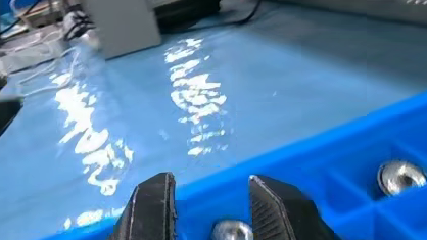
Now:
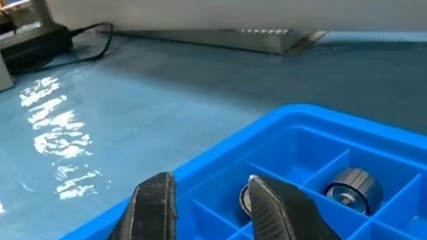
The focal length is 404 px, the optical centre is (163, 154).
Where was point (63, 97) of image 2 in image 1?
[205, 57]
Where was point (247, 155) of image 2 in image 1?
[392, 134]
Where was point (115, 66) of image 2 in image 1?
[261, 32]
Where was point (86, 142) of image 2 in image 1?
[222, 101]
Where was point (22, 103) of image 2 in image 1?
[167, 60]
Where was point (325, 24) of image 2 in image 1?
out of view
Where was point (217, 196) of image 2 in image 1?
[350, 168]
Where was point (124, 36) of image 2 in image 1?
[273, 1]
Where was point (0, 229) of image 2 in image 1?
[138, 168]
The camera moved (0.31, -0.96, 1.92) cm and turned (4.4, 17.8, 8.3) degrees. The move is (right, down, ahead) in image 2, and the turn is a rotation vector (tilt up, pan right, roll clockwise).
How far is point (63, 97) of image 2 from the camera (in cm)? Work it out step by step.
Same point in image 1: (205, 57)
Lens distortion: small
Corrected for the turn = (205, 57) rotated by (-4.4, -17.8, -8.3) degrees = (66, 92)
Parallax in y = 92 - 97 = -5 px, too small to triangulate
Depth ≈ 63.6 cm
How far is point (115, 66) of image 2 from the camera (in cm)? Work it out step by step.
Same point in image 1: (261, 32)
Lens distortion: small
Corrected for the turn = (261, 32) rotated by (-4.4, -17.8, -8.3) degrees = (118, 64)
Parallax in x = 118 - 115 = 3 px, too small to triangulate
Depth ≈ 70.7 cm
